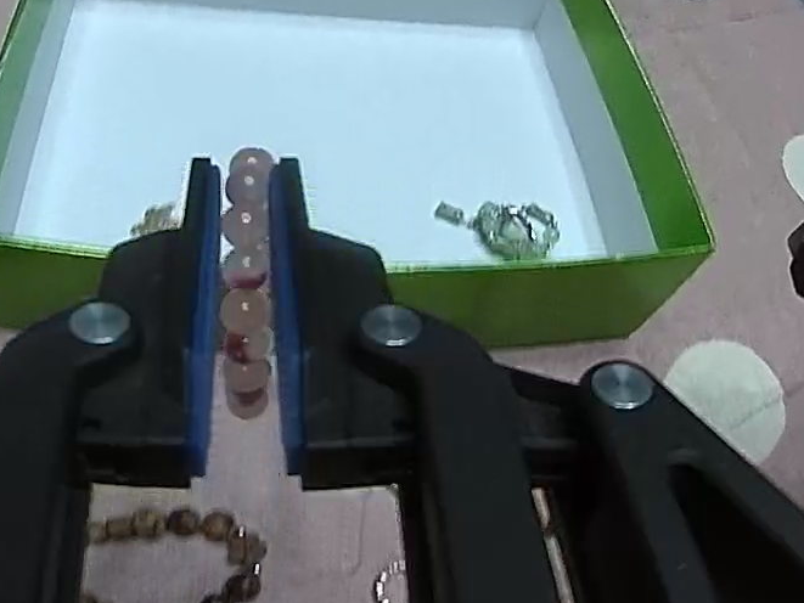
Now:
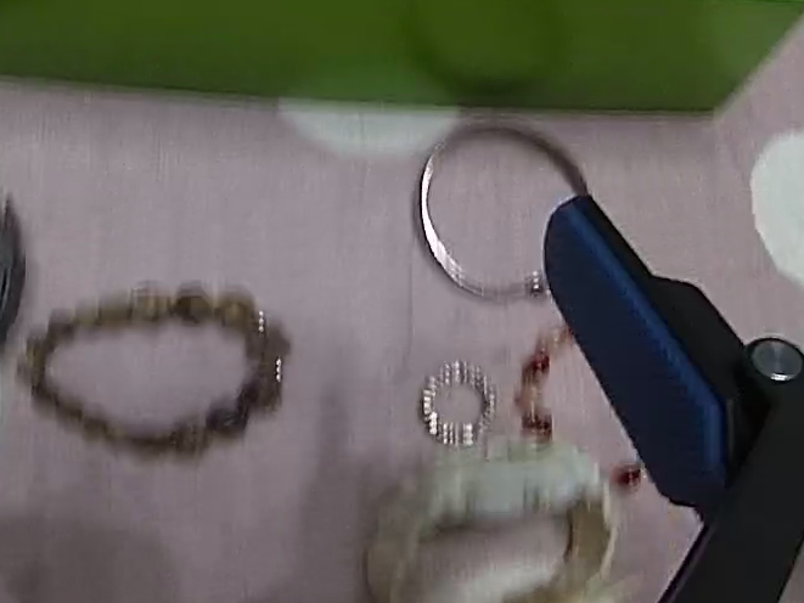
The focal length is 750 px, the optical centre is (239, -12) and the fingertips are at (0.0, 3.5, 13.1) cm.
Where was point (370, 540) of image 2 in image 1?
out of view
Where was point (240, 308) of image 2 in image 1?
[223, 523]
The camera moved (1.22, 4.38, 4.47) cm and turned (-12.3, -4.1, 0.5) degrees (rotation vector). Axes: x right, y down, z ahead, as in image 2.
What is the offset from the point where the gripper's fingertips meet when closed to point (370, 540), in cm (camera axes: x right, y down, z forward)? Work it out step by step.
In image 1: out of view, so can't triangulate
Estimated depth ≈ 15.9 cm
Right of the camera ≈ 3.6 cm
Down from the camera ≈ 14.9 cm
From the fingertips = (right, down, depth) - fingertips = (3.6, 14.9, 15.9) - (0.0, 3.5, 13.1) = (3.6, 11.4, 2.8) cm
Would the fingertips close on that exact spot? no
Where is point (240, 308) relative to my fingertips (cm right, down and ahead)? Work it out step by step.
In image 1: (223, 523)
Lens distortion: large, but it has little effect on this depth
With the camera's turn undone = (223, 523) rotated by (12.3, 4.1, -0.5) degrees = (279, 310)
Disparity in x = 279 - 240 = 39 px
Pixels from centre = 279 - 239 = 40 px
Depth = (focal length × move right - pixels from centre × move ahead) / disparity = (750 × 1.22 - 40 × 4.47) / 39 = (915 - 178.8) / 39 = 736.2 / 39 = 18.9 cm
Right of the camera ≈ 0.0 cm
Down from the camera ≈ 8.6 cm
From the fingertips = (right, down, depth) - fingertips = (0.0, 8.6, 18.9) - (0.0, 3.5, 13.1) = (0.0, 5.1, 5.8) cm
Would the fingertips close on that exact spot? no
